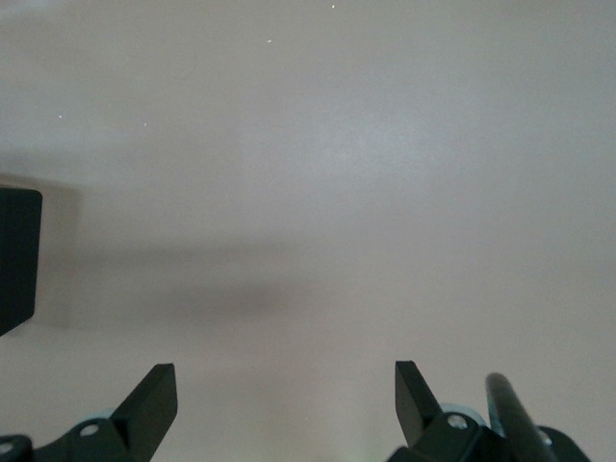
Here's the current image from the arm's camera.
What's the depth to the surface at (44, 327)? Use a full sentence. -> The camera sees the surface at (44, 327) at a depth of 64.3 cm.
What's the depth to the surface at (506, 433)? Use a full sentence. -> The camera sees the surface at (506, 433) at a depth of 10.0 cm.
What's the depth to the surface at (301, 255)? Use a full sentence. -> The camera sees the surface at (301, 255) at a depth of 62.8 cm.
